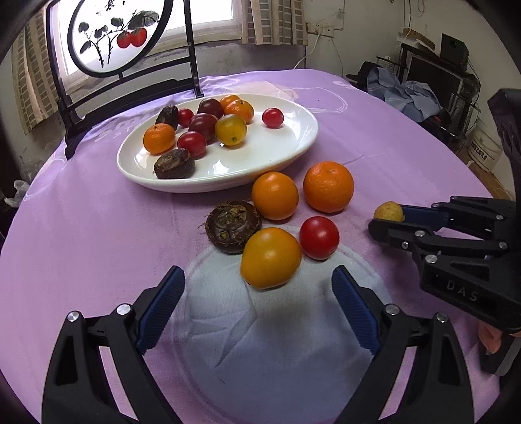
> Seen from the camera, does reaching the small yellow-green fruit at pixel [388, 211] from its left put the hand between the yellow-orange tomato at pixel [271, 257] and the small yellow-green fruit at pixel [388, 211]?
Yes
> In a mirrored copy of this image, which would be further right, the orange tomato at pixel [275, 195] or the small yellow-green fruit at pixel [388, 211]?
The orange tomato
